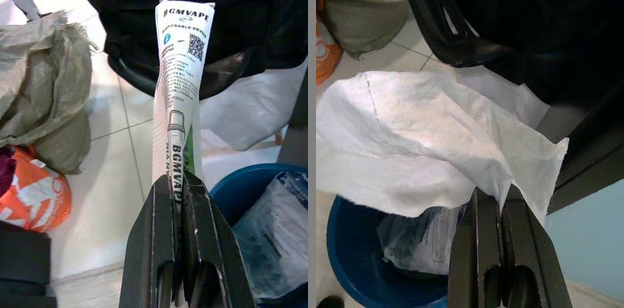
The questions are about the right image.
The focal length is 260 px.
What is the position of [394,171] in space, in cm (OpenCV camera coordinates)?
(-3.6, 0.8, 12.4)

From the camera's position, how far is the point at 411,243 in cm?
62.6

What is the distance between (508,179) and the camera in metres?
0.085

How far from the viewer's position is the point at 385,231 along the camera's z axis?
0.689 m

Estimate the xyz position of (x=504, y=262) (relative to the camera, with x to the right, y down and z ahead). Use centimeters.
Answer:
(0.9, 2.9, 7.0)

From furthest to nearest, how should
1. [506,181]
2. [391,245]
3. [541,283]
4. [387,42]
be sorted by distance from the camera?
[387,42]
[391,245]
[506,181]
[541,283]

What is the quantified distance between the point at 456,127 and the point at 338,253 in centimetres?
45.2

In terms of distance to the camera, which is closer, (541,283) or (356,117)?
(541,283)

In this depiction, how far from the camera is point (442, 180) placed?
4.62 inches

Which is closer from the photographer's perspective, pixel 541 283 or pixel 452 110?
pixel 541 283

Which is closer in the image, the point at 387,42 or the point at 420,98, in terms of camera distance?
the point at 420,98

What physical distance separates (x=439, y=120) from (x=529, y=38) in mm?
330

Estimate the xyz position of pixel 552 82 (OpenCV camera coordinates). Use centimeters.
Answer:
(13.3, -11.4, 41.9)

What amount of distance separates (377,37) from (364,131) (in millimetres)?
986

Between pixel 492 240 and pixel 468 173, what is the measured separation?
0.095 feet

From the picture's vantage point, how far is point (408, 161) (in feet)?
0.388

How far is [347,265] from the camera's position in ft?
1.517

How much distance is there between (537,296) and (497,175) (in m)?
0.037

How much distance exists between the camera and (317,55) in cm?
83.7

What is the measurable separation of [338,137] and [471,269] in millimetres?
100

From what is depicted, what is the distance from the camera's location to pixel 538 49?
38.7cm

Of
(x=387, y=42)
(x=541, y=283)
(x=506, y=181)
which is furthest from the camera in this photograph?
(x=387, y=42)

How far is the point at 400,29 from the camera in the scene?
1042mm
